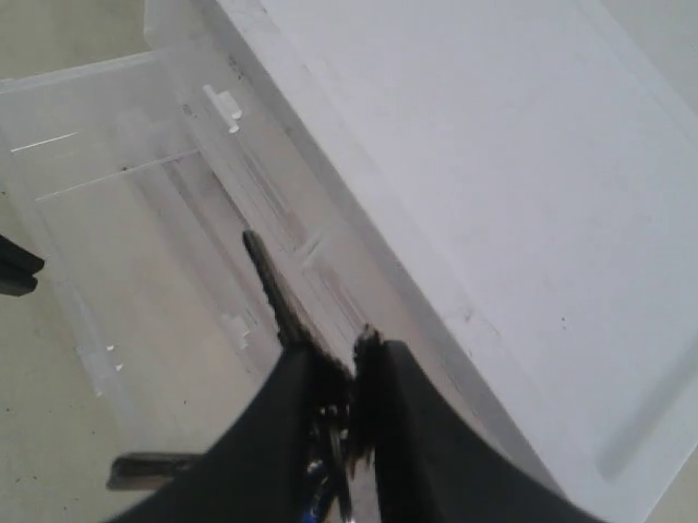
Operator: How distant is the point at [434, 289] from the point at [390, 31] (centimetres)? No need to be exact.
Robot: 14 cm.
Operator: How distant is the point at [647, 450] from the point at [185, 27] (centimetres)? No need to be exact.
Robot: 31 cm.
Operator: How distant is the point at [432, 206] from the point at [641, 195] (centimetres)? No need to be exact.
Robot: 14 cm.
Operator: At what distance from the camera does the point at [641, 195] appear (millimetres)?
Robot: 304 mm.
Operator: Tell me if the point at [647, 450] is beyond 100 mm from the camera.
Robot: Yep.
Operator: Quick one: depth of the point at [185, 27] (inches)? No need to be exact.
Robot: 12 in.
